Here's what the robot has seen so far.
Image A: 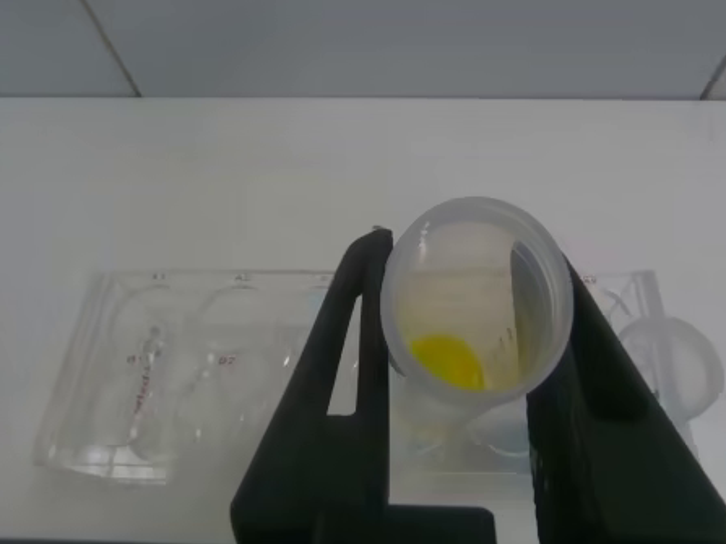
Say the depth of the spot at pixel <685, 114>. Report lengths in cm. roughly 34.6cm
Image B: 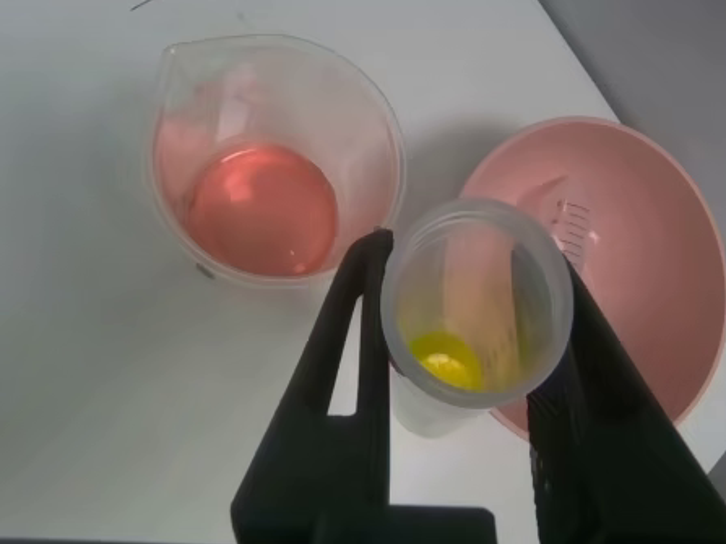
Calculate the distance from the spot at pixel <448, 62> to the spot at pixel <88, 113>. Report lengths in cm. roughly 18.6cm
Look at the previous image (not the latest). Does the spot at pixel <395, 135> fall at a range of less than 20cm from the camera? nope
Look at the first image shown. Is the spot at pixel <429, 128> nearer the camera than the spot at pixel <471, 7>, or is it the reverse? the spot at pixel <471, 7>
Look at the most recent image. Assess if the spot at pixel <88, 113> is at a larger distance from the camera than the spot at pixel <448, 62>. nope
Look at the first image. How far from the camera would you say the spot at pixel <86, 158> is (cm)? roughly 36.3cm
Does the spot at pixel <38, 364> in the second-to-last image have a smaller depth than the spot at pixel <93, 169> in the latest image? nope
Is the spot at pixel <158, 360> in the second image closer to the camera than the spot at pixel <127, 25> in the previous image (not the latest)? yep
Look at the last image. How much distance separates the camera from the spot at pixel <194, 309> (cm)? roughly 25.4cm
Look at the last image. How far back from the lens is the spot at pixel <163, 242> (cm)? roughly 25.4cm
